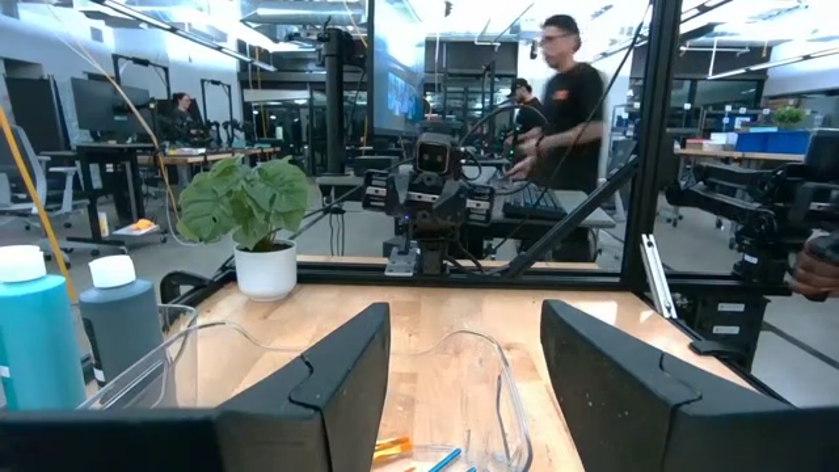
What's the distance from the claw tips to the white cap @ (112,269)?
33 centimetres
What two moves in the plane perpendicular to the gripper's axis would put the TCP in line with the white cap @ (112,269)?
25 centimetres left, 8 centimetres down
